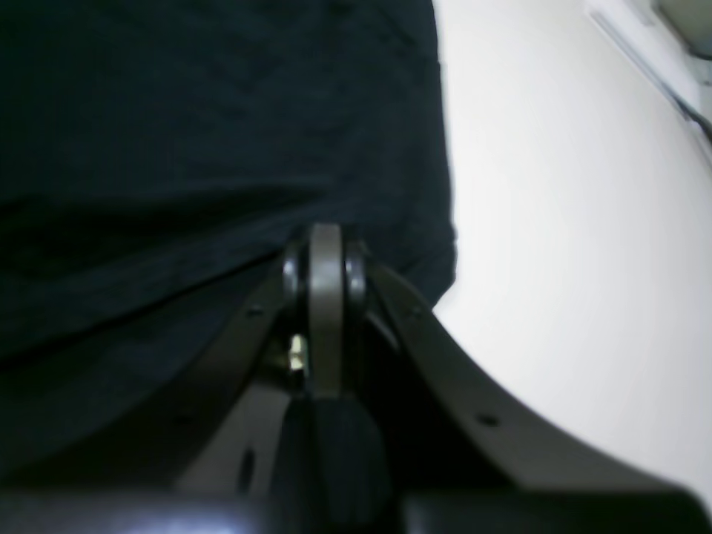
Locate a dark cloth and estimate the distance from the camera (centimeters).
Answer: (114, 149), 20 centimetres
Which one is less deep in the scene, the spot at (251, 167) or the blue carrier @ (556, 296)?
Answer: I can't answer that: there isn't a blue carrier in the photo.
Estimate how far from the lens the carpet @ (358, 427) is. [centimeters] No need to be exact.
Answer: No carpet in view, so I can't say.
